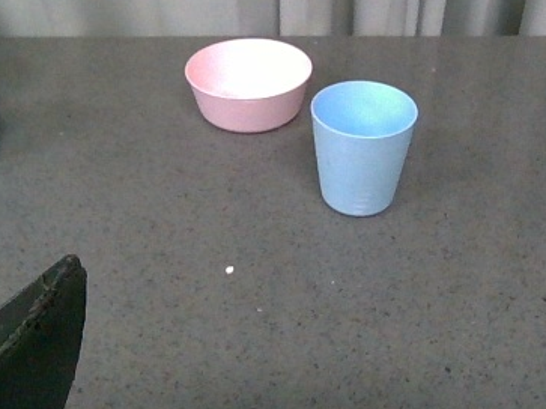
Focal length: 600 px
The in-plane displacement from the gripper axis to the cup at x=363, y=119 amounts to 56 mm right and 160 mm down.
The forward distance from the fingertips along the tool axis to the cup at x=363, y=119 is 347 mm.
